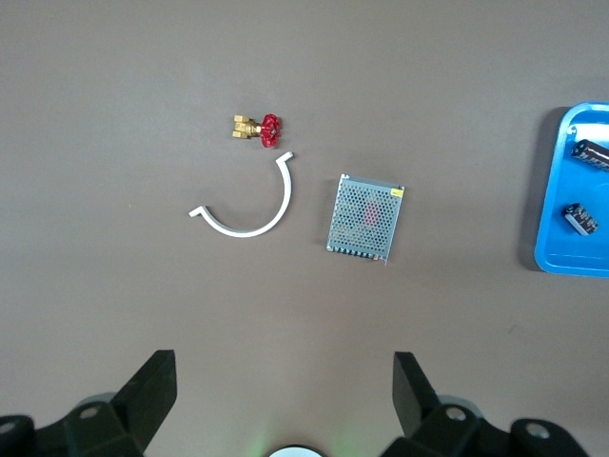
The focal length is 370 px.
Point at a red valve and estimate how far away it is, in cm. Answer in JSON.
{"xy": [271, 124], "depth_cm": 56.5}
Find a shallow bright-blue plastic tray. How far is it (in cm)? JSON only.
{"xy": [565, 252], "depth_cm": 61.0}
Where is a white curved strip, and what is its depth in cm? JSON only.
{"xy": [200, 211], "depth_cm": 61.7}
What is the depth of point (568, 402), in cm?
66.1
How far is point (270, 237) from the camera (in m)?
0.64
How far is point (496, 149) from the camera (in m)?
0.59
